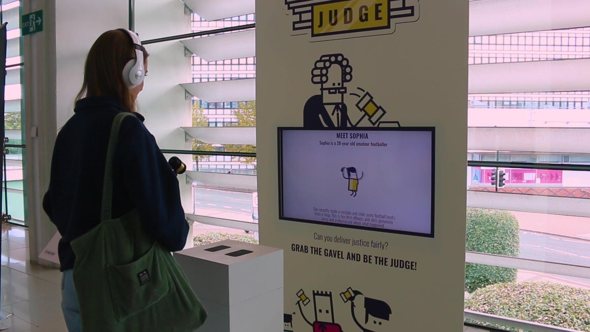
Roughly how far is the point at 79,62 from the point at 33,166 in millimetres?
1272

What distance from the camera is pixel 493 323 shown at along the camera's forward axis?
10.3 ft

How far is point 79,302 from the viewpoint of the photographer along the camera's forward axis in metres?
1.72

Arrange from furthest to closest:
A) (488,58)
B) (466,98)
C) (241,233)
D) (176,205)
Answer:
(241,233)
(488,58)
(466,98)
(176,205)

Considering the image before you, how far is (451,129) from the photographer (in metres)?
2.70

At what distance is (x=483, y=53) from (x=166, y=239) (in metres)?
2.48

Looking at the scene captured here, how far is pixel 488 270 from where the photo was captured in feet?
11.1

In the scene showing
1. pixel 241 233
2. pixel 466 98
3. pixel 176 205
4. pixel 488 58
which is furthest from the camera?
pixel 241 233

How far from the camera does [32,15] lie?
5.25m

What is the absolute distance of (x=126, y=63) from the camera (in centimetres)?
188

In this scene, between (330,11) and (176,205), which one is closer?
(176,205)

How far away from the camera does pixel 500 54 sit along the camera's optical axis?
322 centimetres

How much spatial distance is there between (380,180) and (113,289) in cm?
170

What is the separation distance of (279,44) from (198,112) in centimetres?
204

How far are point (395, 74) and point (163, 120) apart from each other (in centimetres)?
294

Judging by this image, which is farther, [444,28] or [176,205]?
[444,28]

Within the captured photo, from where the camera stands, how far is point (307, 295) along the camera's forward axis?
10.8 ft

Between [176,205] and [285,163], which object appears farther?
[285,163]

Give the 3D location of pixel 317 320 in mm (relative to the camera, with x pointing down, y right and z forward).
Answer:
(1017, 149, 3235)

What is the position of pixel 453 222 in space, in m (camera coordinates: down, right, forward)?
(0.31, 0.87, 2.70)

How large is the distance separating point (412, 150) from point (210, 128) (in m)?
2.56

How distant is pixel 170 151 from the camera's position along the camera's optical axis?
506 cm

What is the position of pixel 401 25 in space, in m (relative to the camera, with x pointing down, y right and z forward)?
(-0.81, 0.61, 2.84)
